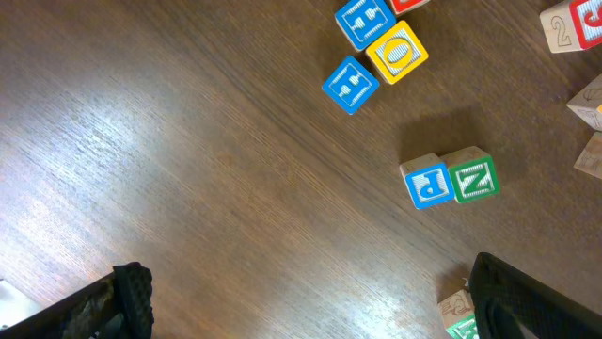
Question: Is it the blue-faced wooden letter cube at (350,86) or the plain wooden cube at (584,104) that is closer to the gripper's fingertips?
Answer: The blue-faced wooden letter cube

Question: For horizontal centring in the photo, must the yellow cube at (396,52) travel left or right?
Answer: Left

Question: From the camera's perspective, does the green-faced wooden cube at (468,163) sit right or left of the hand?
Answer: Right

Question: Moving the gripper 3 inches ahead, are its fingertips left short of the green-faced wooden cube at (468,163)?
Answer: Yes

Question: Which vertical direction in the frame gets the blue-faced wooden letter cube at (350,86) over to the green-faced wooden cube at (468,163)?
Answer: Down

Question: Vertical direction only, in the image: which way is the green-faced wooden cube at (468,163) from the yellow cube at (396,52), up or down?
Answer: Down

